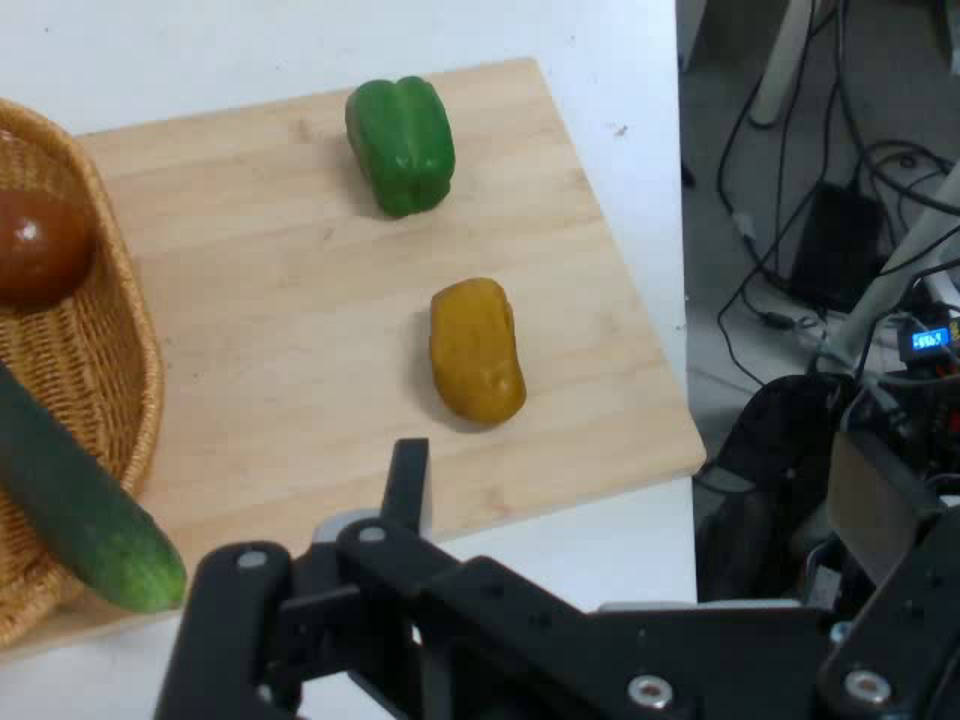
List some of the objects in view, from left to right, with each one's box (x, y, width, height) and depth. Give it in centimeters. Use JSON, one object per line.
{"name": "wicker basket", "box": [0, 100, 162, 546], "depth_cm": 55.6}
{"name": "green cucumber", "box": [0, 363, 186, 249], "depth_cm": 41.8}
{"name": "wooden cutting board", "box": [82, 60, 622, 507], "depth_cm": 58.9}
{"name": "green bell pepper", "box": [345, 76, 109, 142], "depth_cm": 59.1}
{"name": "yellow potato", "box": [430, 278, 96, 146], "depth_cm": 52.2}
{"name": "black power adapter", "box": [790, 182, 95, 130], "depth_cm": 135.5}

